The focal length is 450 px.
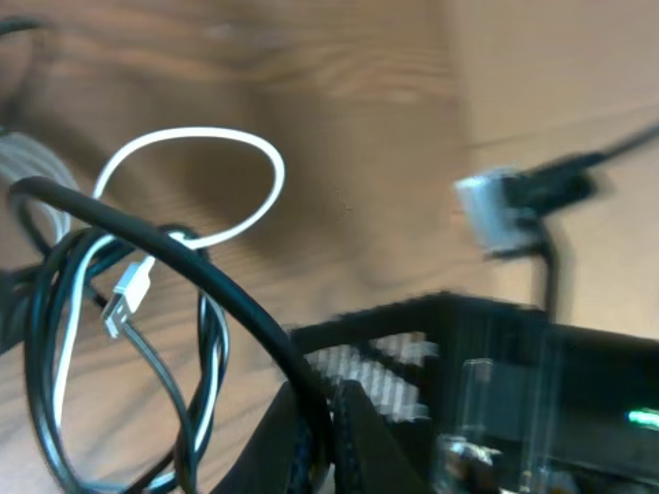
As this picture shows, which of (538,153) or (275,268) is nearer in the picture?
(275,268)

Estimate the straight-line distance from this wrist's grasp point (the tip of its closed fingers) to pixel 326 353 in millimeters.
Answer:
80

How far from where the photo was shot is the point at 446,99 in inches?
25.87

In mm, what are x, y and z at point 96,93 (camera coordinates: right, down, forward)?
(-136, -90, 256)

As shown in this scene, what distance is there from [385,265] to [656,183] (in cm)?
44.2

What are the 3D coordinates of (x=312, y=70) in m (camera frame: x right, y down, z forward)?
(-0.016, -0.164, 0.415)

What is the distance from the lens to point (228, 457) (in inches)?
12.32

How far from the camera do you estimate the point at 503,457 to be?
0.480ft

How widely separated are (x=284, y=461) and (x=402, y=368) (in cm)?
10.3

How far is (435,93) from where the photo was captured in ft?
2.059

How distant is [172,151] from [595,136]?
63.2 cm

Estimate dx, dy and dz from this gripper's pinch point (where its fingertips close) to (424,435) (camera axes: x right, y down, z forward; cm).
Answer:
(3.4, 2.8, 5.2)

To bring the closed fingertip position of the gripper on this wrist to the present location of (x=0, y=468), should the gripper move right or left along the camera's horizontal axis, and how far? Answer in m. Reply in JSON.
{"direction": "left", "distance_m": 0.155}

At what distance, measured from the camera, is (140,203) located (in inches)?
10.78

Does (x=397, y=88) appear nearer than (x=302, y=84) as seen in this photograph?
No

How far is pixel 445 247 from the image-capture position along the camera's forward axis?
2.028ft

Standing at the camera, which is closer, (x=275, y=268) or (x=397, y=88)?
(x=275, y=268)

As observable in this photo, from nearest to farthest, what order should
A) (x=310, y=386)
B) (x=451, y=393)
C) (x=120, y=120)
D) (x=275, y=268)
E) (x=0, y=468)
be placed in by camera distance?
(x=310, y=386) → (x=451, y=393) → (x=0, y=468) → (x=120, y=120) → (x=275, y=268)

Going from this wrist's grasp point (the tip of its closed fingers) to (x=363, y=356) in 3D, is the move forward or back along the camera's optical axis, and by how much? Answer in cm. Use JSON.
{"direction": "forward", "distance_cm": 7.4}

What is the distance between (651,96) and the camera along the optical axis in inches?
24.28

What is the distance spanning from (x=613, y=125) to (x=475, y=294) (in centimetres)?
31.4

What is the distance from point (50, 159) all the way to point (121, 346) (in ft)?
0.366

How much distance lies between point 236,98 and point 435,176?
0.345 metres

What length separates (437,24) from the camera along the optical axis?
2.127 ft

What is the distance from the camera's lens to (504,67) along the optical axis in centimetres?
71.7

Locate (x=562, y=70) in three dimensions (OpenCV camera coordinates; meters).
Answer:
(0.350, -0.266, 0.673)

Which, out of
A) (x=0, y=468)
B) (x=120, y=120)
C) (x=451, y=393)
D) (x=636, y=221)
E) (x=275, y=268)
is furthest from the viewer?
(x=636, y=221)
